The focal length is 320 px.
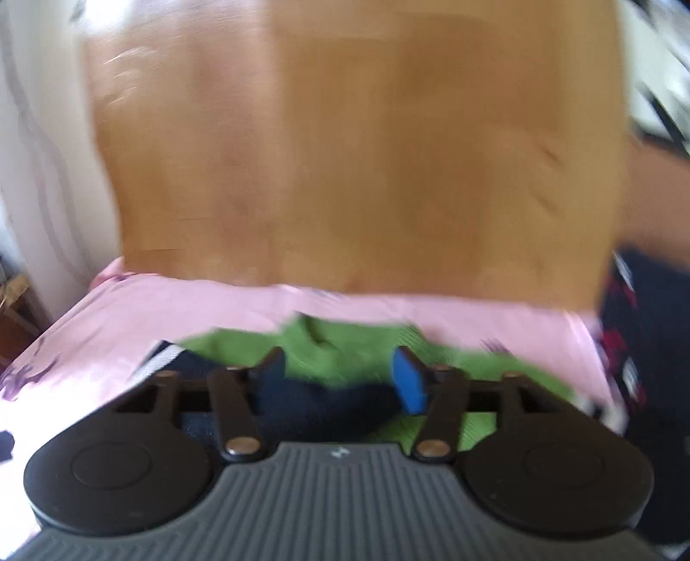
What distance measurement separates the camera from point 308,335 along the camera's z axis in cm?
29.4

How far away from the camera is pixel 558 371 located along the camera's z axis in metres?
0.252

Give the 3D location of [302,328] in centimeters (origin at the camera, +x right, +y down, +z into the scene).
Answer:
(-4.3, 3.7, 29.6)

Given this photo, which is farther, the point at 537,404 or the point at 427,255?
the point at 427,255

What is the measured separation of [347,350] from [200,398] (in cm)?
20.7

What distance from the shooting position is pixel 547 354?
0.890 ft

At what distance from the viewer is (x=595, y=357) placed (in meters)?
0.247

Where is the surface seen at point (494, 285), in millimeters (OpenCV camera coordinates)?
(159, -4, 324)

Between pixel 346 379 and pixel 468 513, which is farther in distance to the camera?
pixel 346 379

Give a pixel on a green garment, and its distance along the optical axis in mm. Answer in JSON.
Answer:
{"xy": [345, 341], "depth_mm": 292}

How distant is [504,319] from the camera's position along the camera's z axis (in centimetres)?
31.9

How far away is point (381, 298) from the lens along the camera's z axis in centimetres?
37.0

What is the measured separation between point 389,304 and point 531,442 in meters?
0.306

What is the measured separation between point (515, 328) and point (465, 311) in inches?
2.39

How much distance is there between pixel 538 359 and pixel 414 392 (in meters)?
0.243

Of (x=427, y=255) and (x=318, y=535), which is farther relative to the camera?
(x=427, y=255)

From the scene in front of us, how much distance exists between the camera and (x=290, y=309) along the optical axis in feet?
1.219

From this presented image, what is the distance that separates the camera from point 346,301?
1.219 ft
